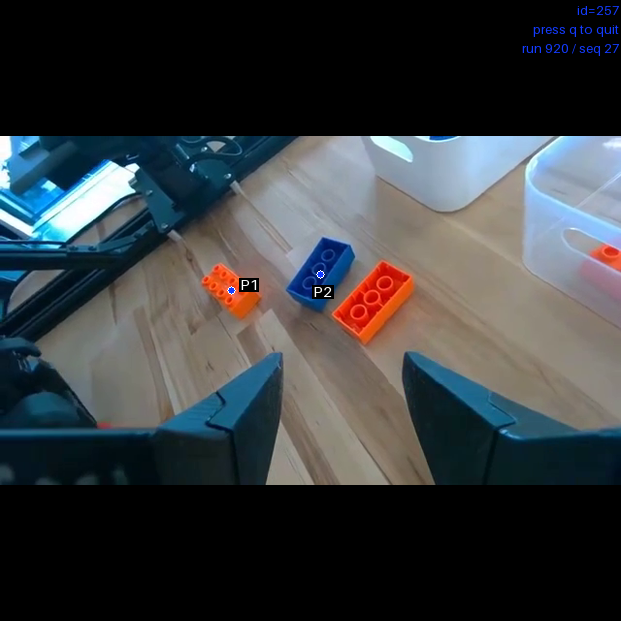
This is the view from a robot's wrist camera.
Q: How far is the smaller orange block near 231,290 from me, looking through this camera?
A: Close to 31.8cm.
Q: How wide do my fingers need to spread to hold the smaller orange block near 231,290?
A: My estimate is 3.2cm.
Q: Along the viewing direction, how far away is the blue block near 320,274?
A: Its depth is about 28.5cm.
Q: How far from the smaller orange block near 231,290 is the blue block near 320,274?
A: Straight line: 9.7cm.
